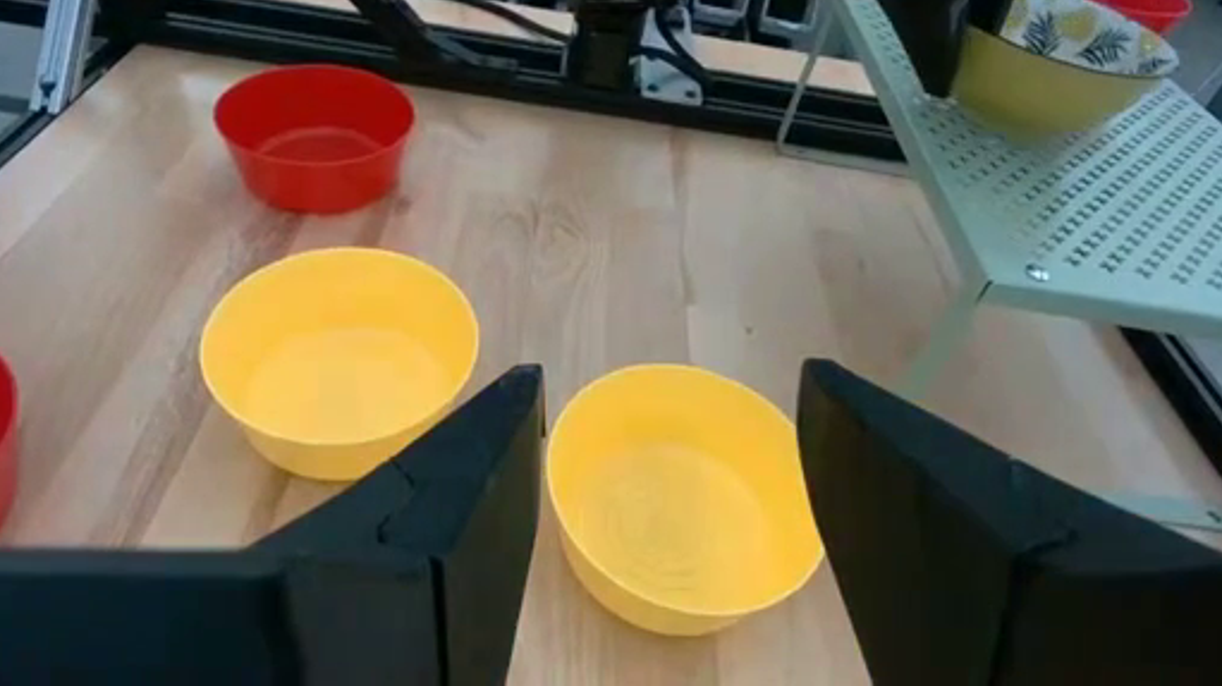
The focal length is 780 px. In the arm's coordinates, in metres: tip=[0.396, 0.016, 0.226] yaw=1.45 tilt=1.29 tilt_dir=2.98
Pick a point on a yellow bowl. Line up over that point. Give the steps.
Yellow bowl: pixel (338, 347)
Going straight down, the gripper lands: below the image
Gap right in the image ≈ -0.109 m
Gap up in the image ≈ 0.211 m
Image right, in the arm's axes = (cos(yaw), sin(yaw)) = (cos(1.45), sin(1.45)) = (0.121, 0.993)
Image up, in the arm's axes = (-sin(yaw), cos(yaw)) = (-0.993, 0.121)
Move = gap right * image right + gap up * image up = -0.109 * (0.121, 0.993) + 0.211 * (-0.993, 0.121) = (-0.223, -0.083) m
Target = tip + move = (0.396, 0.016) + (-0.223, -0.083) = (0.173, -0.067) m
Length of the move = sqrt((-0.223)^2 + (-0.083)^2) = 0.238 m
Lined up to begin with (within 0.02 m)? 0.238 >= 0.02, so no
